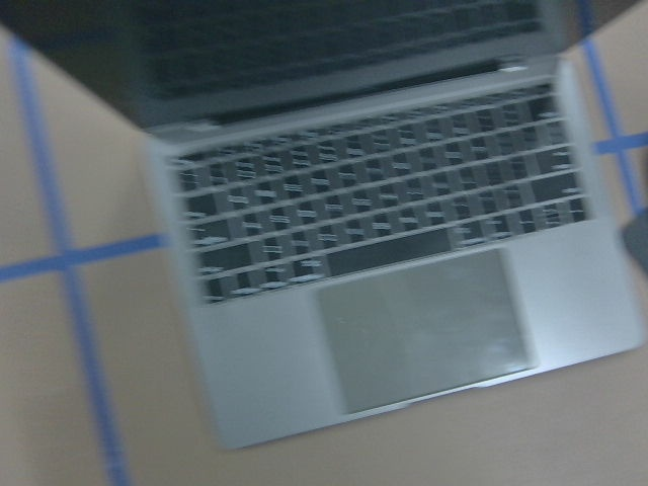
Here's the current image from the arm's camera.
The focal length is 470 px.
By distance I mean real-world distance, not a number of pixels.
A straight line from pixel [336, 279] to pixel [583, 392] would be 192 millimeters long.
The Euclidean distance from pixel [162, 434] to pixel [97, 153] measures 191 millimeters.
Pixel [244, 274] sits 310 millimeters from the camera.
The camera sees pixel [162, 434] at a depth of 307 millimeters.
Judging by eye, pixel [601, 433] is 328 millimeters from the camera.
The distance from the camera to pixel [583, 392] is 328 millimeters.
